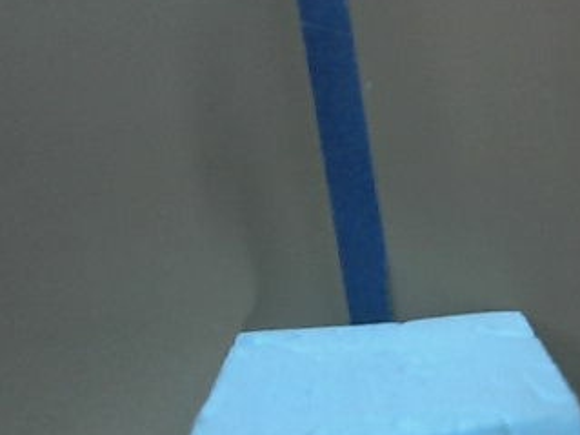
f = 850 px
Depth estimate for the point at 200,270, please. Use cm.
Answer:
~18.3 centimetres.
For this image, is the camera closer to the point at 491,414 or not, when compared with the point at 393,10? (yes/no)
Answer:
Yes.
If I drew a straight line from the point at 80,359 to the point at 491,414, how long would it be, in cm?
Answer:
~10.1 centimetres.
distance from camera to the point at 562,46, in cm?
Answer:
~16.8 centimetres.
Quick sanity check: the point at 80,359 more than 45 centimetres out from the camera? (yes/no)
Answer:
No.
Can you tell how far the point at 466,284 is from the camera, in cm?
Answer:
~17.7 centimetres.
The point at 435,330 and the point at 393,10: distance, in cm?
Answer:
~6.5 centimetres.
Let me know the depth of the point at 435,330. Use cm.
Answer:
~17.1 centimetres.
